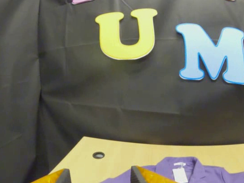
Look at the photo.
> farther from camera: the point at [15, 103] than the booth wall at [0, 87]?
Yes.
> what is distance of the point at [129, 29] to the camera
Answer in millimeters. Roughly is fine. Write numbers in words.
Seven hundred eight millimetres.
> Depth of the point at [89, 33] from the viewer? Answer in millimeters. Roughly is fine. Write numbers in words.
Seven hundred fifty-seven millimetres.
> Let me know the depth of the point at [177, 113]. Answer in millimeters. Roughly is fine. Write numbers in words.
Six hundred ninety-four millimetres.
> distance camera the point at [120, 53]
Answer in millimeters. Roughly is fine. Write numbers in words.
Seven hundred thirty-one millimetres.
